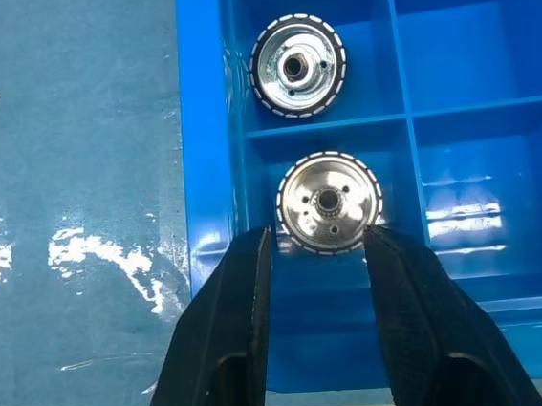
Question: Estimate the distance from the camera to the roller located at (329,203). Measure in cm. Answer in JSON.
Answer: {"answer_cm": 15.2}

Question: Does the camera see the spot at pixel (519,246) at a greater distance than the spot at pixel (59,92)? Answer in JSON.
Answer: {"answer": false}

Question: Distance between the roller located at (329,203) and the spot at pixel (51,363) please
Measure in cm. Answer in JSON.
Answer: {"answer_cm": 15.2}

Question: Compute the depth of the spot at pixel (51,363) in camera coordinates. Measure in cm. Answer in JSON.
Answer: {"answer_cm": 17.7}

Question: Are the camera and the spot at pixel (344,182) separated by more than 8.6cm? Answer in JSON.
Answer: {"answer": true}

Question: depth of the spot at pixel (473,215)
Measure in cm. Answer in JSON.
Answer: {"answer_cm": 15.2}

